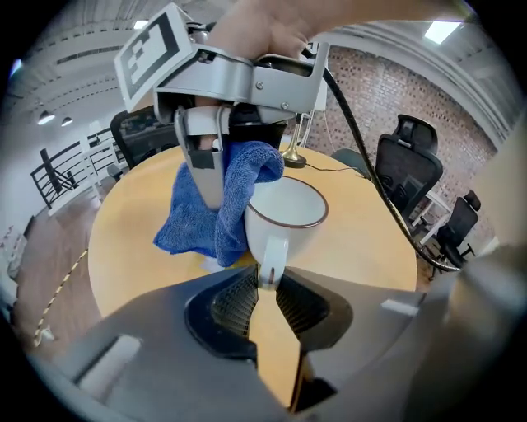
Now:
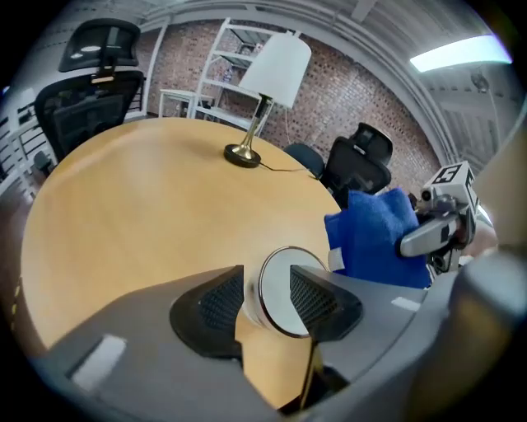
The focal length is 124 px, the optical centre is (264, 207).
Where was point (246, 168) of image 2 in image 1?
[294, 168]
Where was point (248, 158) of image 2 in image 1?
[294, 159]
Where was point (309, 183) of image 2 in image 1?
[358, 182]
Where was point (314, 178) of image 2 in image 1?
[362, 177]
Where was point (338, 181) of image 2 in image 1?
[391, 182]
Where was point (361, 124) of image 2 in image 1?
[399, 116]
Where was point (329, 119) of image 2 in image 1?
[371, 121]
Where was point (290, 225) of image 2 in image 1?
[338, 211]
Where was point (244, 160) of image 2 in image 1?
[292, 161]
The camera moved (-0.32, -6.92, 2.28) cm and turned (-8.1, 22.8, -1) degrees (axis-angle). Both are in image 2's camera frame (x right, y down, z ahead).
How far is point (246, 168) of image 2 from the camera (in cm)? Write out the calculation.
In image 1: (294, 168)
Lens distortion: small
With the camera's turn undone = (294, 168) rotated by (8.1, -22.8, 1) degrees = (245, 149)
Parallax in y = 149 − 168 = -19 px
Pixels from centre = 149 − 207 = -58 px
Depth = (focal length × move down − pixels from centre × move ahead) / parallax = (124 × (-6.92) − (-58) × 2.28) / (-19) = (-858.08 − (-132.24)) / (-19) = -725.84 / (-19) = 38.2 cm
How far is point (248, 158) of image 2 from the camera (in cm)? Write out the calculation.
In image 1: (294, 159)
Lens distortion: small
With the camera's turn undone = (294, 159) rotated by (8.1, -22.8, 1) degrees = (245, 139)
Parallax in y = 139 − 158 = -19 px
Pixels from centre = 139 − 207 = -68 px
Depth = (focal length × move down − pixels from centre × move ahead) / parallax = (124 × (-6.92) − (-68) × 2.28) / (-19) = (-858.08 − (-155.04)) / (-19) = -703.04 / (-19) = 37.0 cm
